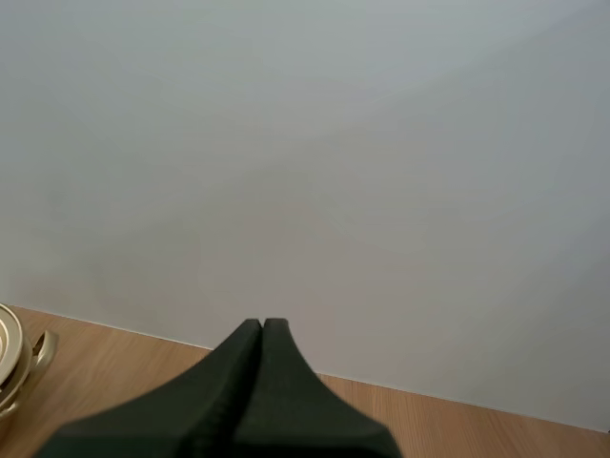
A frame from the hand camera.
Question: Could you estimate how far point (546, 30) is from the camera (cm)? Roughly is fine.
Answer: 31 cm

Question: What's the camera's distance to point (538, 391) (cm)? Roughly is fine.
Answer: 47 cm

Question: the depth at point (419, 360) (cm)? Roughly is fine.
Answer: 46 cm

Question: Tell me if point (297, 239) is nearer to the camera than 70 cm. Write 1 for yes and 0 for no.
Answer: 1

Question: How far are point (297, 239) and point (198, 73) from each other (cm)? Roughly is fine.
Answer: 19 cm

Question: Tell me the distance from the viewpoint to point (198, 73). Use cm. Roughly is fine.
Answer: 35 cm

